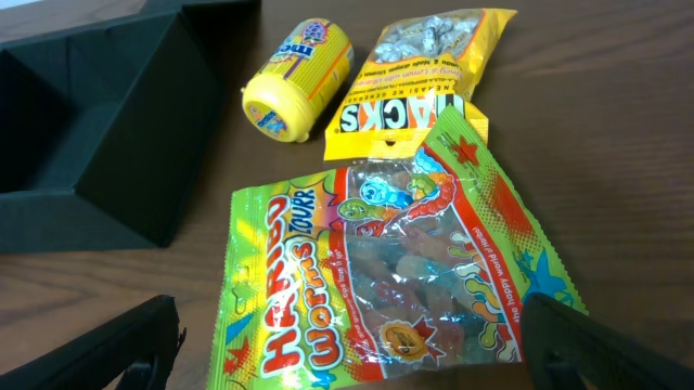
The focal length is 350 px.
remaining gripper advance to the Haribo bag at (392, 255)?
A) 85.5 centimetres
B) 8.6 centimetres
C) 39.8 centimetres
D) 18.6 centimetres
B) 8.6 centimetres
Would moving the gripper 20 centimetres in its pointing direction leave it still before the yellow packet at (420, 75)?
A) No
B) Yes
A) No
Is the gripper's aim off the yellow packet at (420, 75) by no more than 4 centimetres?
A) Yes
B) No
B) No
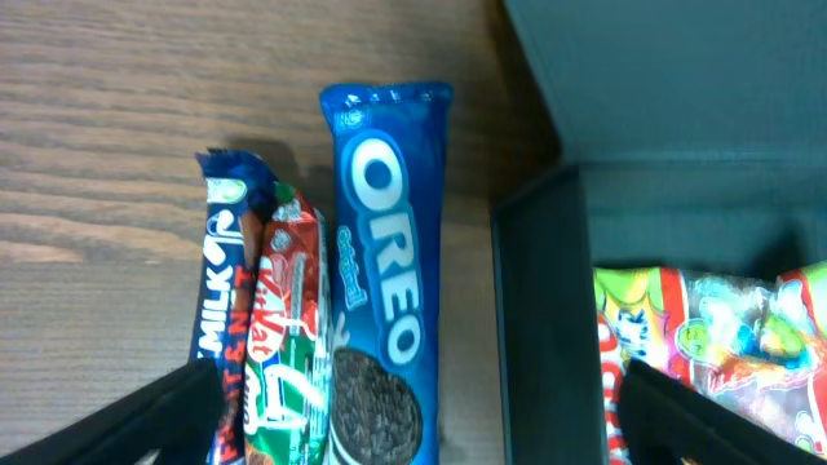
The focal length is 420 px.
remaining gripper advance to the blue Oreo pack at (389, 118)?
A) 15.3 centimetres
B) 32.7 centimetres
C) 10.5 centimetres
D) 22.4 centimetres
C) 10.5 centimetres
Is the gripper's aim off the blue Oreo pack at (389, 118) by no more than 3 centimetres?
A) No
B) Yes
A) No
